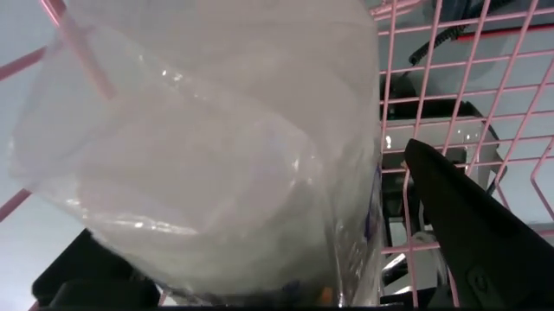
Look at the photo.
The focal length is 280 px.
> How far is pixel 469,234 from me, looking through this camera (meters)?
About 0.087 meters from the camera.
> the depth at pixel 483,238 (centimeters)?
Roughly 8.2 centimeters.
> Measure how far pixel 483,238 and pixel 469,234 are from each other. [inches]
Just about 0.2 inches.
